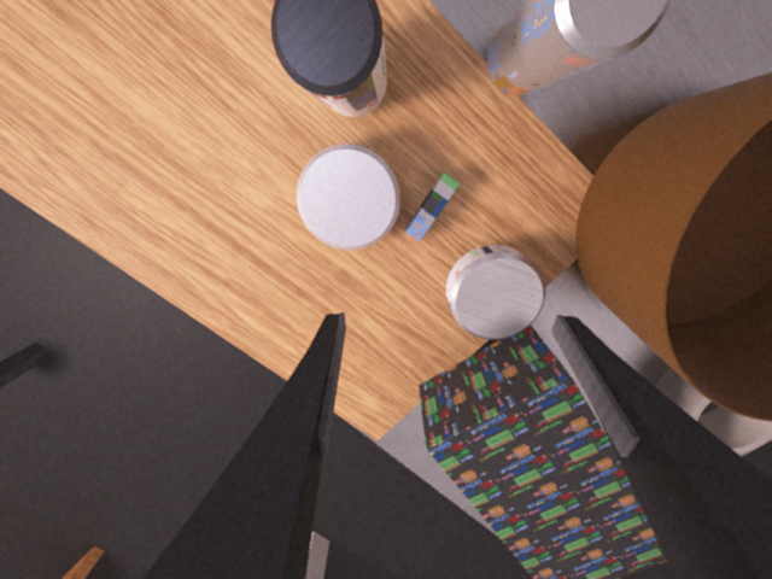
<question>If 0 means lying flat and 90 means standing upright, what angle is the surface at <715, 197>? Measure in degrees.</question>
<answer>About 0°</answer>
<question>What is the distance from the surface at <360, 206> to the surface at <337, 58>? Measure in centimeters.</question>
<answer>About 13cm</answer>
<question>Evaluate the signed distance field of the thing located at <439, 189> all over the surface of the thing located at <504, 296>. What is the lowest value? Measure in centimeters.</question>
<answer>About 4cm</answer>
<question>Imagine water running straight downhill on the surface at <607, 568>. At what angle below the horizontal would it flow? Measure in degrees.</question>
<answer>About 0°</answer>
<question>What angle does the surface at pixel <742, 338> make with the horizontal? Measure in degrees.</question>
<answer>About 85°</answer>
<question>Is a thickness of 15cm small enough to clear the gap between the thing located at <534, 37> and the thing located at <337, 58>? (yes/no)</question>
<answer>No</answer>
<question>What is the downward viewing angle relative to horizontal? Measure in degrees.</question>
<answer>About 69°</answer>
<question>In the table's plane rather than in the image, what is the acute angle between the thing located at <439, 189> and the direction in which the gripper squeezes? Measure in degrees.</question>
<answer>About 58°</answer>
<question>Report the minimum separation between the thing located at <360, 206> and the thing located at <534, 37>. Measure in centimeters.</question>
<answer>About 10cm</answer>
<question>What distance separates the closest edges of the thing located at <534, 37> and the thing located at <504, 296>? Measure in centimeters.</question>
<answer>About 12cm</answer>
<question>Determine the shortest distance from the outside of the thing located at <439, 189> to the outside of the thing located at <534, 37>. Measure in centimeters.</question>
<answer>About 7cm</answer>
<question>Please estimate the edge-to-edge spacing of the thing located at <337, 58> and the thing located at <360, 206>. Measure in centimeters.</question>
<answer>About 2cm</answer>
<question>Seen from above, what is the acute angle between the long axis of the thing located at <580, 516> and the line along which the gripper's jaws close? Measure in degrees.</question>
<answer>About 55°</answer>
